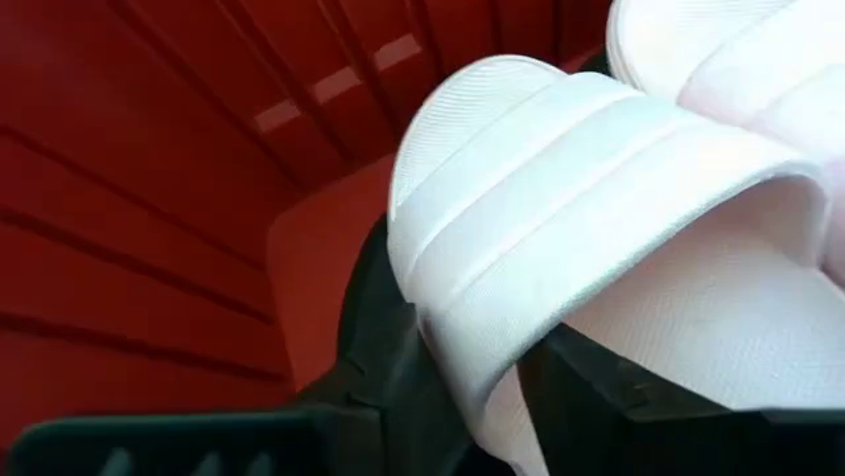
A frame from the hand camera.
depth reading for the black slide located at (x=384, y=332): 8.6 centimeters
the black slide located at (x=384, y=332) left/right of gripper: Left
